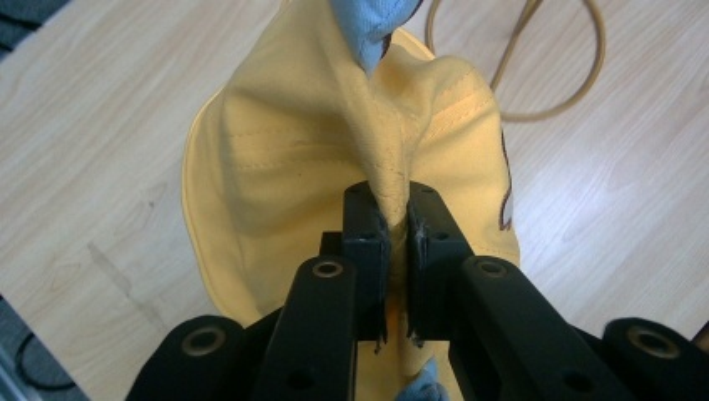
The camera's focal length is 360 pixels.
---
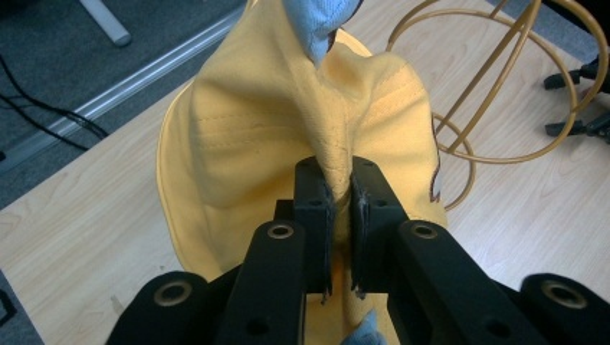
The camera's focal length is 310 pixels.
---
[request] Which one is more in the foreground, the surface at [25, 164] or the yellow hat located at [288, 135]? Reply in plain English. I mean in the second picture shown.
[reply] Of the yellow hat located at [288, 135] and the surface at [25, 164], the one nearer the lens is the yellow hat located at [288, 135].
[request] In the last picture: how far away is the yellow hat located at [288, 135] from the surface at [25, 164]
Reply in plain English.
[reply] The distance of the surface at [25, 164] from the yellow hat located at [288, 135] is about 139.3 centimeters.
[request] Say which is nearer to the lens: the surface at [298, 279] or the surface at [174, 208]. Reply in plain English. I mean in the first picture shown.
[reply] Of the surface at [298, 279] and the surface at [174, 208], the shallower in depth is the surface at [298, 279].
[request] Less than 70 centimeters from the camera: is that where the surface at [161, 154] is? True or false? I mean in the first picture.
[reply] true
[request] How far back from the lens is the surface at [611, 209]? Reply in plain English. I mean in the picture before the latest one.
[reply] The surface at [611, 209] appears at a camera distance of 30.9 centimeters.
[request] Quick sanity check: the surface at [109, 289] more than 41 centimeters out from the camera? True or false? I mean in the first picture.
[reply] false
